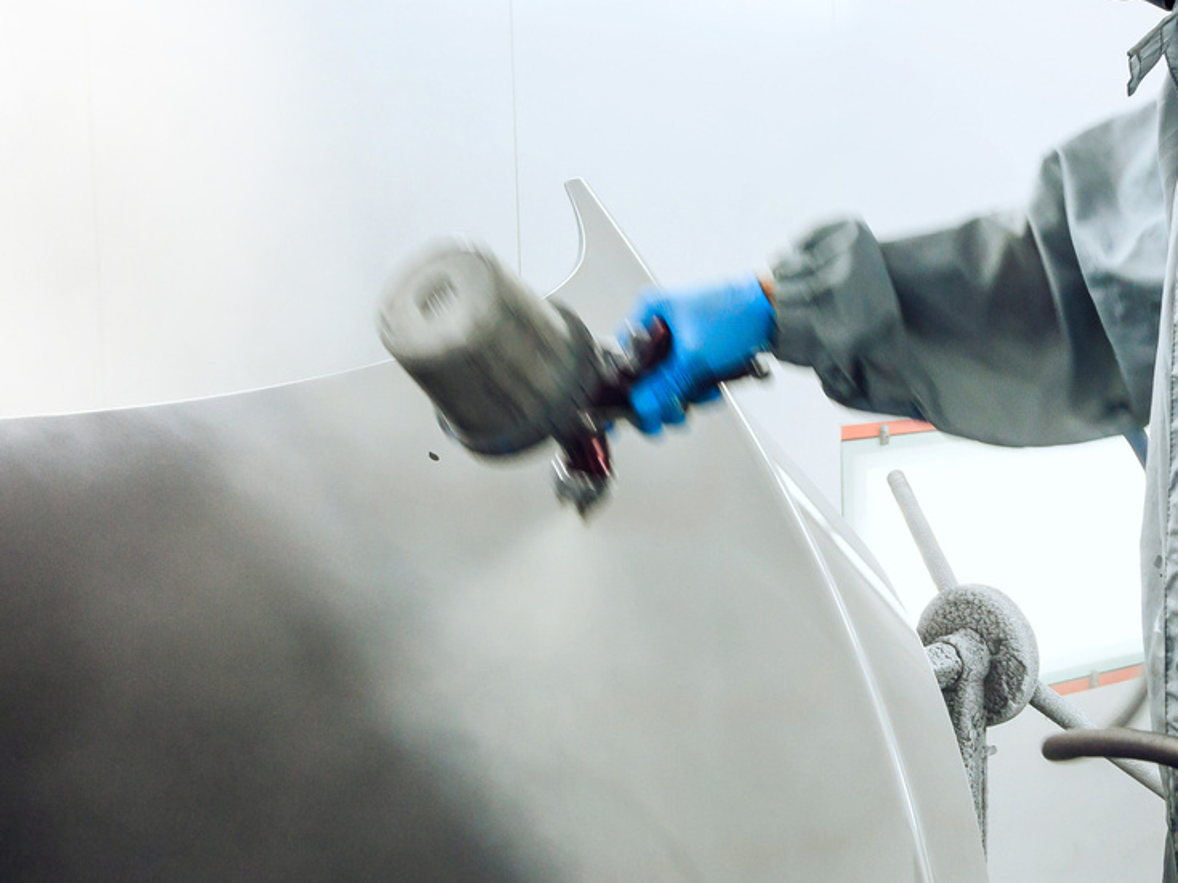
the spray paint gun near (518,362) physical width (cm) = 9.5
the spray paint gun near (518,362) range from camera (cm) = 101.3
